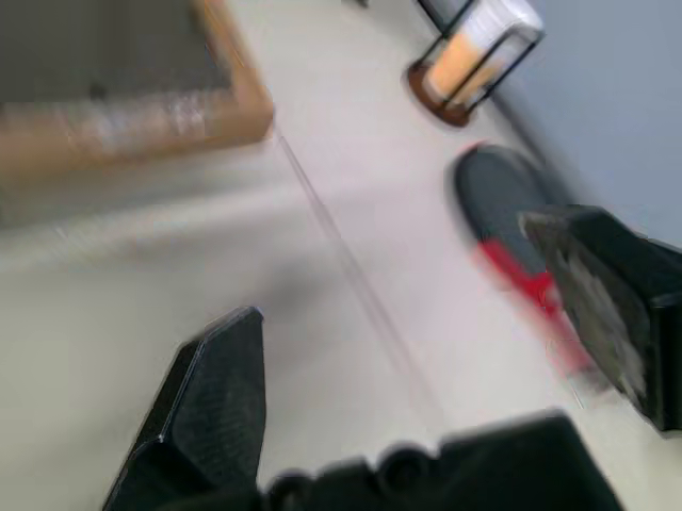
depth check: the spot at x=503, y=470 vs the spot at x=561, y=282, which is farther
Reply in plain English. The farther one is the spot at x=561, y=282.
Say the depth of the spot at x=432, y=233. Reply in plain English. Estimated at 35.2 centimetres.
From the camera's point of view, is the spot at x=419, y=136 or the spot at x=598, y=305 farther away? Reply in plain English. That would be the spot at x=419, y=136.
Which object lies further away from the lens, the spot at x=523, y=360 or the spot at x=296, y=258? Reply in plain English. The spot at x=523, y=360, it's more distant.
